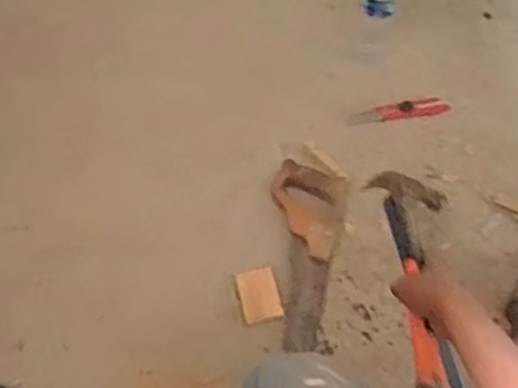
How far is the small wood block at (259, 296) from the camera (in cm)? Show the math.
Opposite edges: (250, 270), (264, 322)
Real size ≈ 7.6 cm
Size in the image = sqrt((264 - 250)^2 + (322 - 270)^2) = 54 px
Focal length ≈ 650 px
Depth = focal length * real size / size in the image = 650 * 7.6 / 54 = 91.5 cm
